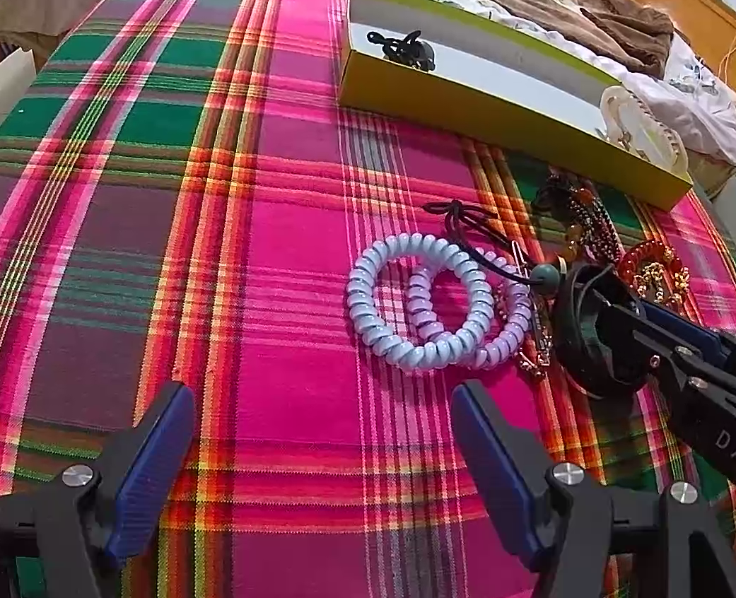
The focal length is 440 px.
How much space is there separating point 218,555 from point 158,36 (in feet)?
0.927

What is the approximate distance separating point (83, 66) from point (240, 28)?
111 millimetres

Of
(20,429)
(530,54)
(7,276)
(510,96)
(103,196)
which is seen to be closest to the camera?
(20,429)

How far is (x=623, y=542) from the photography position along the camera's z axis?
6.7 centimetres

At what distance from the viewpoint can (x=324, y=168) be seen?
0.624 feet

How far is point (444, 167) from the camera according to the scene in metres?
0.218

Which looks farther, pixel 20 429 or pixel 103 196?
pixel 103 196

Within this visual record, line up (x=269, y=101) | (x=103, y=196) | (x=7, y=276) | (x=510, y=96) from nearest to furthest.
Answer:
(x=7, y=276), (x=103, y=196), (x=269, y=101), (x=510, y=96)

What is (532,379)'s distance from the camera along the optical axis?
0.163m

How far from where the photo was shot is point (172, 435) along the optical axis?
95mm

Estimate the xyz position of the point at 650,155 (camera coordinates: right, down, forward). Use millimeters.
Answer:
(226, -107, 278)

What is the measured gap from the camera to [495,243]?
0.198 metres

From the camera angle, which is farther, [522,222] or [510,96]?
[510,96]

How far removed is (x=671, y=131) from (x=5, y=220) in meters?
0.425

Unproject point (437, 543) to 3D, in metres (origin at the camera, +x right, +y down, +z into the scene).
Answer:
(0.023, 0.077, 0.120)

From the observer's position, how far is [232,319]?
0.140 m

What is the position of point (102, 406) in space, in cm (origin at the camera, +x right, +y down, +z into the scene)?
(-7.8, 3.4, 11.0)

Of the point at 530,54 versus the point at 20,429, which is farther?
the point at 530,54

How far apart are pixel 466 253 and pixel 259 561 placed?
12.7 centimetres

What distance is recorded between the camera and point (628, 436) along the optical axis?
163 mm

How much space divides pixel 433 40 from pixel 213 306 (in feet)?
0.957

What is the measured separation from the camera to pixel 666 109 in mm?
727
